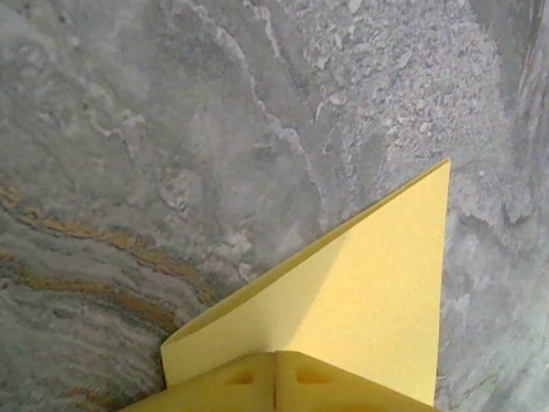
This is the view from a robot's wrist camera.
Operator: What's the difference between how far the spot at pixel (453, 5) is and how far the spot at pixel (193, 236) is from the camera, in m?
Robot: Roughly 0.045 m.
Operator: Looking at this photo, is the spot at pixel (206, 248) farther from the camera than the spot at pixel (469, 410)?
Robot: No.
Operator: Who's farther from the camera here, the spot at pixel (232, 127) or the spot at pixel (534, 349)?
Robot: The spot at pixel (534, 349).
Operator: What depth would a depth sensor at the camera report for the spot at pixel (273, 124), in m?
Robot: Roughly 0.082 m.
